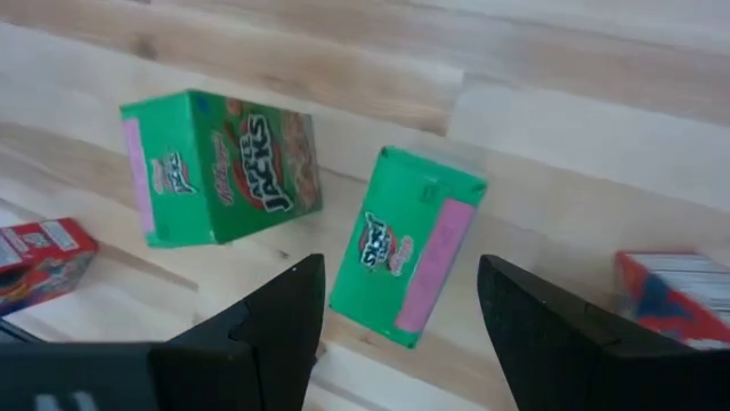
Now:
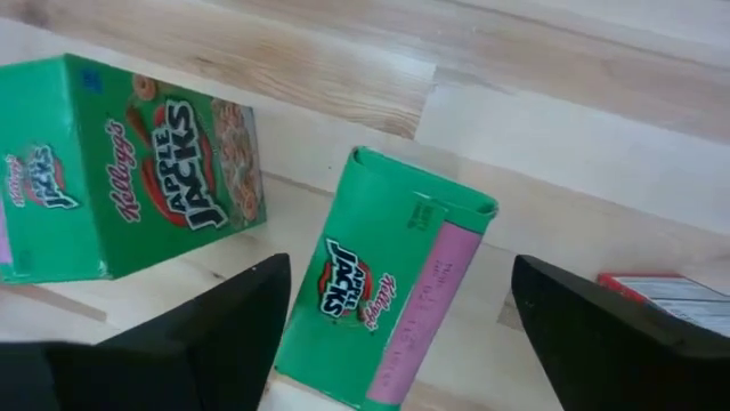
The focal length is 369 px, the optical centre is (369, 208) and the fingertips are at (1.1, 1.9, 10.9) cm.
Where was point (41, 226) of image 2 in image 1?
[173, 207]
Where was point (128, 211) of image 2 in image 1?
[226, 197]
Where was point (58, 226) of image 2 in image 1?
[184, 207]
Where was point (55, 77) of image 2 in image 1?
[182, 105]
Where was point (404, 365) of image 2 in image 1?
[422, 303]
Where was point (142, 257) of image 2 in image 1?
[236, 230]
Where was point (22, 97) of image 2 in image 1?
[162, 120]
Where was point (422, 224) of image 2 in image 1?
[430, 199]
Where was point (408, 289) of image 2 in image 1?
[421, 246]
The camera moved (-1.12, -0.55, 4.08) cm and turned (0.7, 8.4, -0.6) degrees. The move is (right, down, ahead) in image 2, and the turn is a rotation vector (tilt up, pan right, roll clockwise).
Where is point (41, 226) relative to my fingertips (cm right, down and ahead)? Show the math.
In image 1: (173, 207)
Lens distortion: small
Without the rotation = (173, 207) rotated by (-0.7, -8.4, 0.6) degrees = (97, 209)
Shift in x = 97 - 41 = 56 px
Pixels from centre = 97 - 369 = -272 px
Depth = (focal length × move right - pixels from centre × move ahead) / shift = (369 × (-1.12) - (-272) × 4.08) / 56 = (-413.28 - (-1109.76)) / 56 = 696.48 / 56 = 12.4 cm
Right of the camera ≈ -11.2 cm
Down from the camera ≈ 0.6 cm
From the fingertips = (right, down, depth) - fingertips = (-11.2, 0.6, 12.4) - (1.1, 1.9, 10.9) = (-12.3, -1.3, 1.5) cm
Between the fingers? no
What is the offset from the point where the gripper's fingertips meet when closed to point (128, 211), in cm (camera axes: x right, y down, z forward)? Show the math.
In image 1: (226, 197)
Lens distortion: small
Without the rotation = (226, 197) rotated by (-0.7, -8.4, 0.6) degrees = (160, 199)
Shift in x = 160 - 128 = 32 px
Pixels from centre = 160 - 369 = -209 px
Depth = (focal length × move right - pixels from centre × move ahead) / shift = (369 × (-1.12) - (-209) × 4.08) / 32 = (-413.28 - (-852.72)) / 32 = 439.44 / 32 = 13.7 cm
Right of the camera = (x - centre x) × depth / focal length = (128 - 369) × 13.7 / 369 = -8.9 cm
Down from the camera = (y - centre y) × depth / focal length = (211 - 208) × 13.7 / 369 = 0.1 cm
From the fingertips = (right, down, depth) - fingertips = (-8.9, 0.1, 13.7) - (1.1, 1.9, 10.9) = (-10.0, -1.8, 2.8) cm
Between the fingers? no
